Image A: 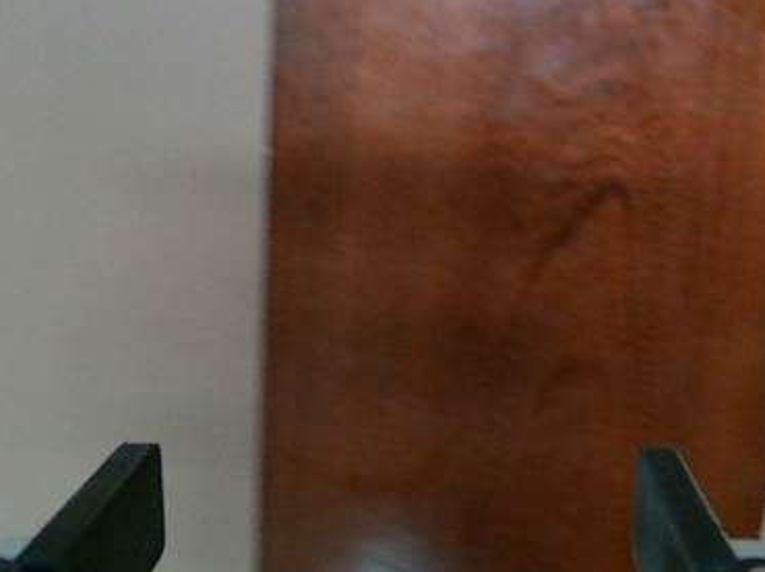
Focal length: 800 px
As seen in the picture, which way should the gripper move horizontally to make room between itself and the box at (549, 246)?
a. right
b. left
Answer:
b.
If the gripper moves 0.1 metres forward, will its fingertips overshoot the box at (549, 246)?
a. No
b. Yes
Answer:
a.
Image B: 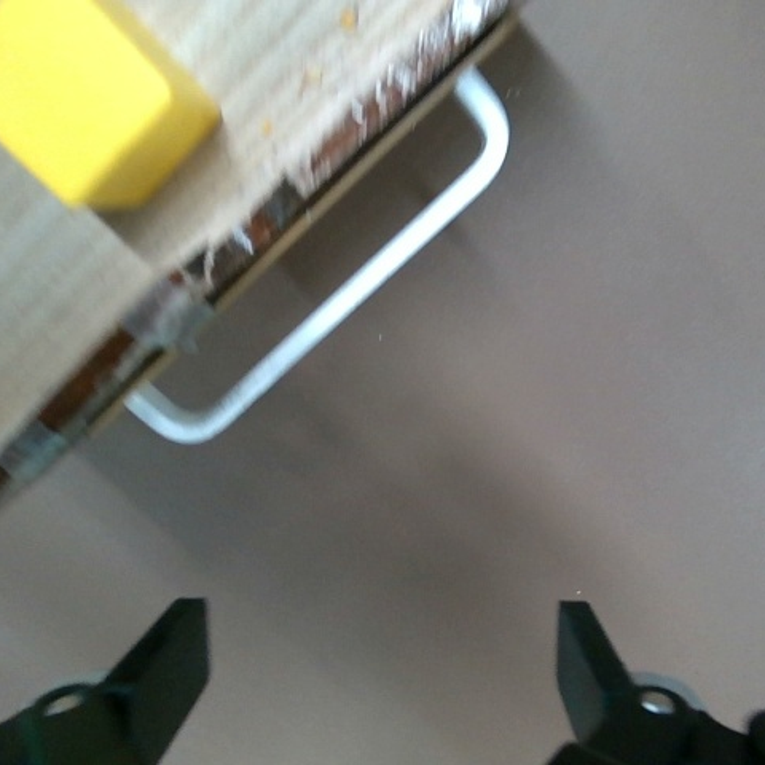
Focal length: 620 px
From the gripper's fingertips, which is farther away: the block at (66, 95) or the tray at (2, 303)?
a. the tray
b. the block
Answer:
a.
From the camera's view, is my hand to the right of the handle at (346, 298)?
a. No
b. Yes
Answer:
b.
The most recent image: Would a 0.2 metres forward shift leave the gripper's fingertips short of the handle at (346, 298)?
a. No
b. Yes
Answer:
a.
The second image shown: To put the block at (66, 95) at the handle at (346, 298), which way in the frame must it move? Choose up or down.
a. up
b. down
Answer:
b.
